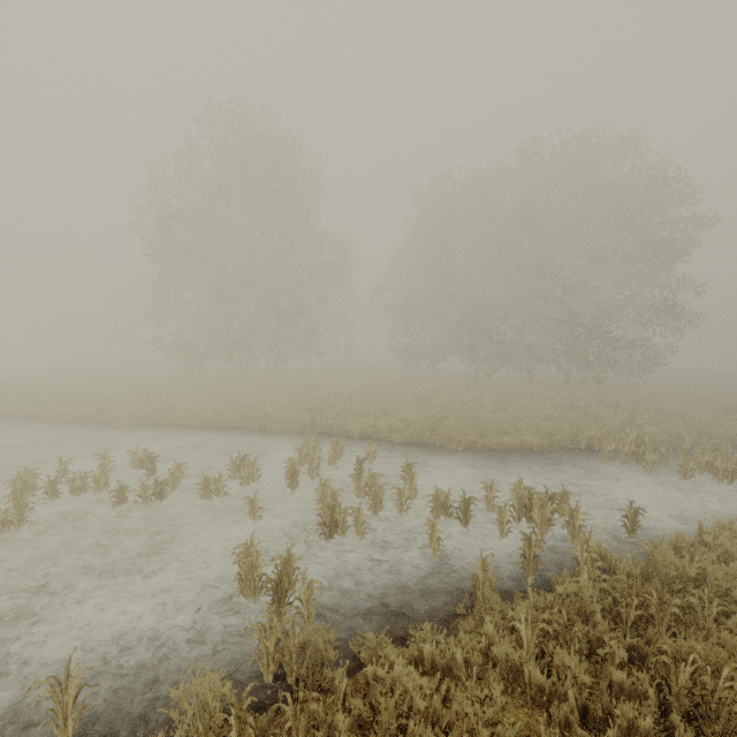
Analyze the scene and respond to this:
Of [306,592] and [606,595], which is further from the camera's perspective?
[606,595]

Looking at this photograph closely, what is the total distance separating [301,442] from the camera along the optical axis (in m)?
13.3

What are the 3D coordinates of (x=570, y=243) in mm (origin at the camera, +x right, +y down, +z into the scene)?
(13565, -8386, 24734)

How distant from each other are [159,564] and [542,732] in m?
6.03

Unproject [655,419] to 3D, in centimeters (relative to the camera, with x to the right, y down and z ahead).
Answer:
(1263, 225, 1620)

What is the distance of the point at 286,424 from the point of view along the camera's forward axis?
14859 mm

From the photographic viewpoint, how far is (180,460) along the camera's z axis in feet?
37.8

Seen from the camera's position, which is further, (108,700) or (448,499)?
(448,499)

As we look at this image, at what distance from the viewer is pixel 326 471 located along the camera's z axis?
35.3 feet

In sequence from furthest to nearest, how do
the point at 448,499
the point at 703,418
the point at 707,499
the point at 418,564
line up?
the point at 703,418 → the point at 707,499 → the point at 448,499 → the point at 418,564

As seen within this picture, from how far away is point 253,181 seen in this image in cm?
2375

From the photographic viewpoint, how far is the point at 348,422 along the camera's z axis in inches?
601

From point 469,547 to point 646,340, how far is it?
2431cm

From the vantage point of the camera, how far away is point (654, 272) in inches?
827

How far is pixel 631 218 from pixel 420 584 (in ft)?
78.1

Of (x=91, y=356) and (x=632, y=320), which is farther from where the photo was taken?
(x=91, y=356)

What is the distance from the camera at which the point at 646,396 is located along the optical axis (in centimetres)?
2223

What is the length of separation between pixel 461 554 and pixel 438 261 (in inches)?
1004

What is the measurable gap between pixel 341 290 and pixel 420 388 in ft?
70.0

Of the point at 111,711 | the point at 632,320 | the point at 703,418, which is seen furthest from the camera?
the point at 632,320

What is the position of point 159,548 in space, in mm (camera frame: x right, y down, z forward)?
(-3919, 3379, 6910)
